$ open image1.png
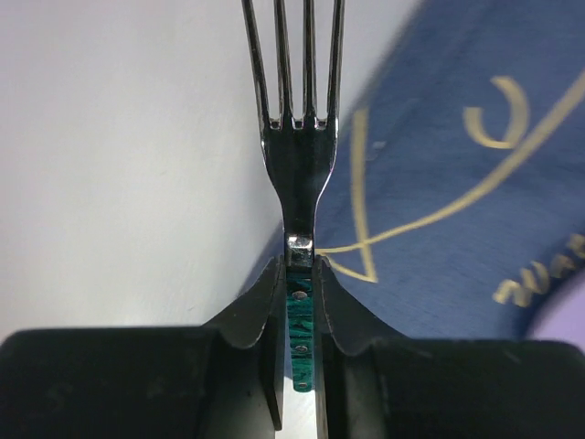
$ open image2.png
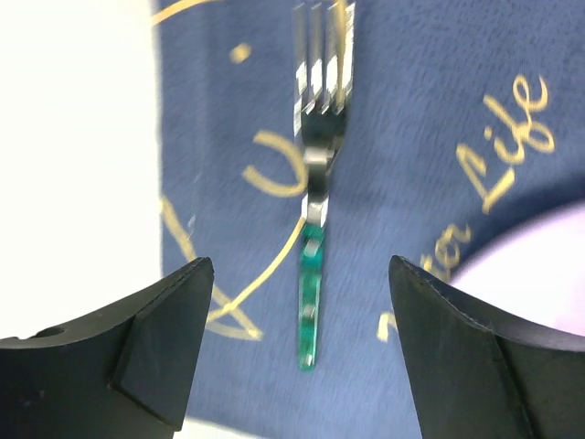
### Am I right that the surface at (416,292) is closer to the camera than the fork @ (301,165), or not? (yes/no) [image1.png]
No.

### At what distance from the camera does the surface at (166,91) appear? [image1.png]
The camera sees the surface at (166,91) at a depth of 197 millimeters.

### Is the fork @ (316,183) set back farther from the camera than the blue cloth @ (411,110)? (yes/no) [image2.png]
Yes.

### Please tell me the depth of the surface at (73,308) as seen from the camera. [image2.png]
The surface at (73,308) is at a depth of 272 millimeters.

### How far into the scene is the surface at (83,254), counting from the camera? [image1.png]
In camera coordinates, the surface at (83,254) has a depth of 255 millimeters.

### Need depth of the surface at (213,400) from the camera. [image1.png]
Seen from the camera, the surface at (213,400) lies at a depth of 45 millimeters.

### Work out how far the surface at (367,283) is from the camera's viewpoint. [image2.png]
From the lens, the surface at (367,283) is about 203 millimeters away.

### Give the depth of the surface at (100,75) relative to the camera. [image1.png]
Seen from the camera, the surface at (100,75) lies at a depth of 196 millimeters.

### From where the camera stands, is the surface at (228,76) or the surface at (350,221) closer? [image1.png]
Out of the surface at (228,76) and the surface at (350,221), closest to the camera is the surface at (228,76).

